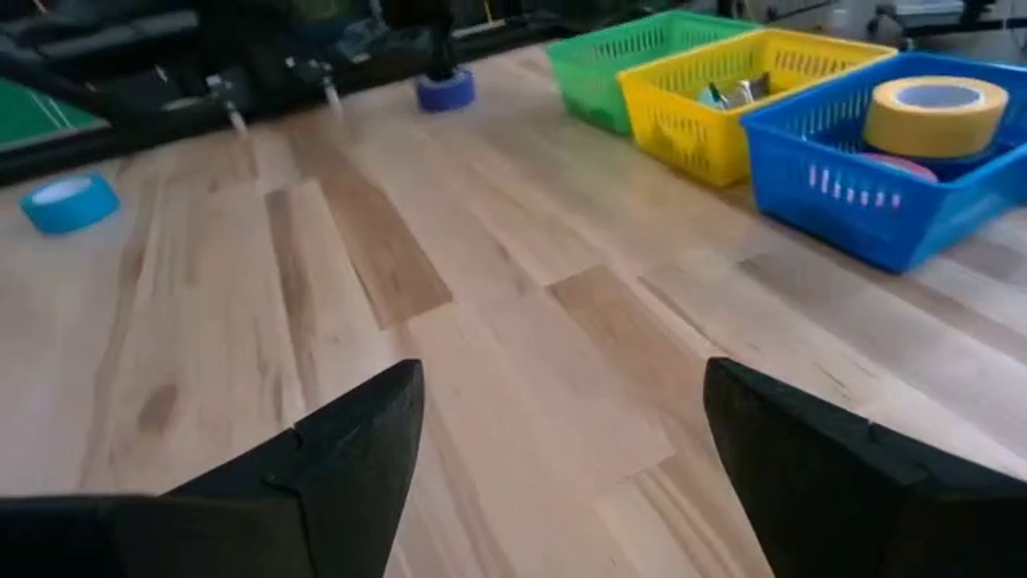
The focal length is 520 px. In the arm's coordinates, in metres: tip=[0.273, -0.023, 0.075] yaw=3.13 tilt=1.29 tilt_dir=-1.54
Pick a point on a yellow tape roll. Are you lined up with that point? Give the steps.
Yellow tape roll: at (936, 111)
Spot straight below the gripper: (606, 577)
Gap right in the image ~ 0.203 m
Gap up in the image ~ 0.196 m
Image right, in the arm's axes = (cos(yaw), sin(yaw)) = (cos(3.13), sin(3.13)) = (-1.000, 0.012)
Image up, in the arm's axes = (-sin(yaw), cos(yaw)) = (-0.012, -1.000)
Move = gap right * image right + gap up * image up = 0.203 * (-1.000, 0.012) + 0.196 * (-0.012, -1.000) = (-0.205, -0.194) m
Goal = tip + move = (0.273, -0.023) + (-0.205, -0.194) = (0.068, -0.217) m
Distance to move = sqrt((-0.205)**2 + (-0.194)**2) = 0.282 m
Lined up (within 0.02 m)? 0.282 >= 0.02, so no
